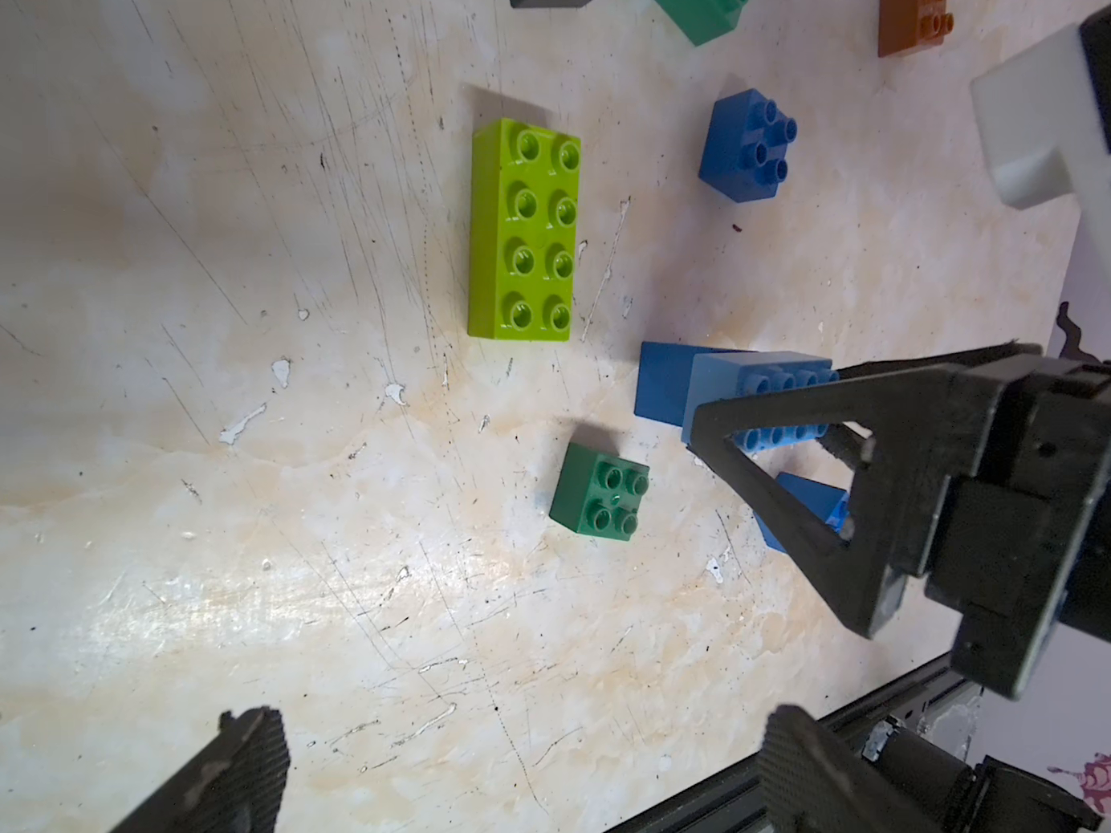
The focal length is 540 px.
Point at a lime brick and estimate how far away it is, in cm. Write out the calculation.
Position in the image: (522, 233)
Opposite edges: (470, 229), (576, 232)
Size in pixels = sqrt((576 - 470)^2 + (232 - 229)^2) = 106 px
Real size ≈ 3.6 cm
Distance from the camera = focal length * real size / size in pixels = 540 * 3.6 / 106 = 18.3 cm
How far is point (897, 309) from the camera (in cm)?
36.5
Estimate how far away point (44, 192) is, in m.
0.12
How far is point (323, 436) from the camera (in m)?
0.17
